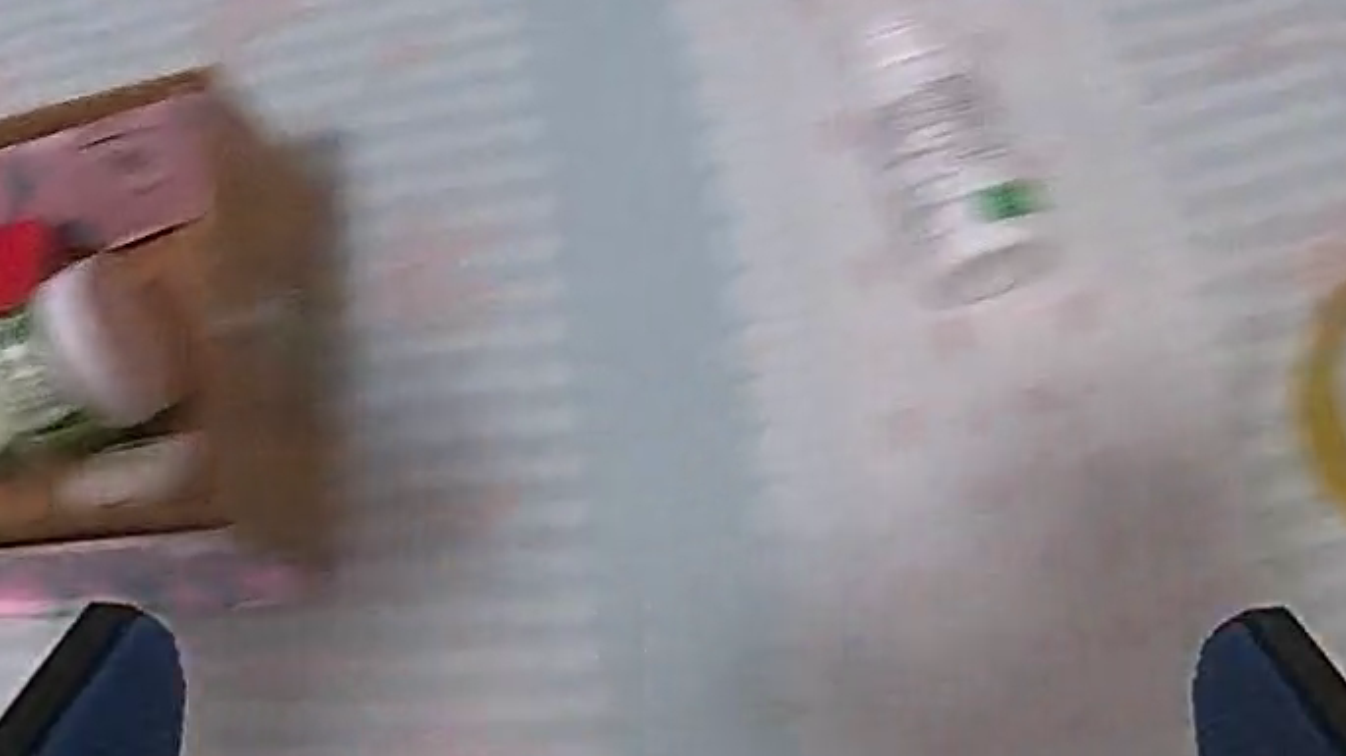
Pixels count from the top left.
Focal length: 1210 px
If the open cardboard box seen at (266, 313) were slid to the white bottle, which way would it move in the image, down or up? Up
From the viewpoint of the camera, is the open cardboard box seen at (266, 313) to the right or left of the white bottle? Left
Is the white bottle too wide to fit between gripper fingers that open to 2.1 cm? Yep
